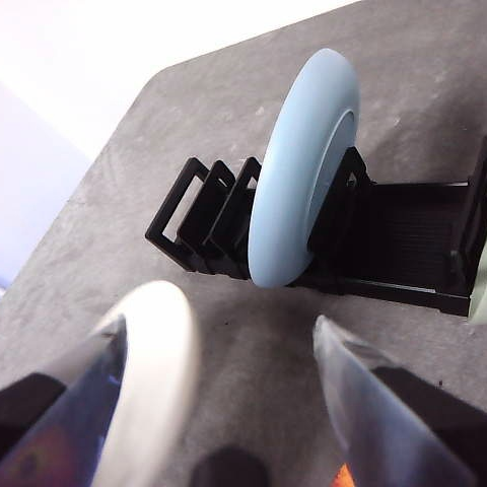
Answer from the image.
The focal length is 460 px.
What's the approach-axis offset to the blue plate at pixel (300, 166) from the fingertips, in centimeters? About 18.1 cm.
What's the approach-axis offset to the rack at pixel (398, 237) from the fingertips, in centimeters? About 26.6 cm.
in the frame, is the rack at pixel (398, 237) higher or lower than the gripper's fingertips Higher.
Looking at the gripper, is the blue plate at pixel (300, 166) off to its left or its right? Right.
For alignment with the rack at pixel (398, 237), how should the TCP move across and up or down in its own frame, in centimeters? Right by 15.6 cm; down by 7.1 cm.
